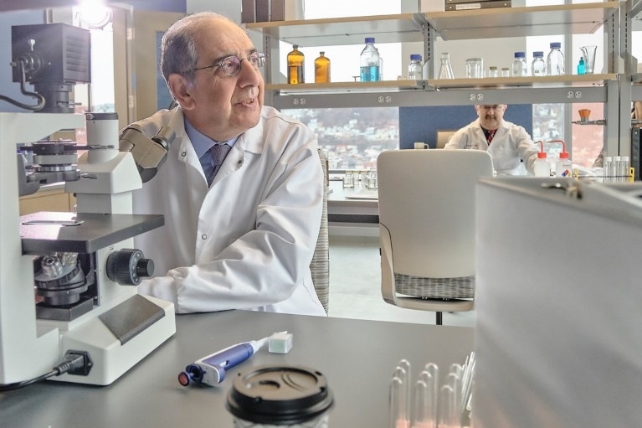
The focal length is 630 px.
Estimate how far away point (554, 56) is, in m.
3.30
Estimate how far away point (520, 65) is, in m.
3.42
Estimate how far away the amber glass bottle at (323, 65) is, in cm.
353.1
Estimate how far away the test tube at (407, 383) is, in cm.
70.1
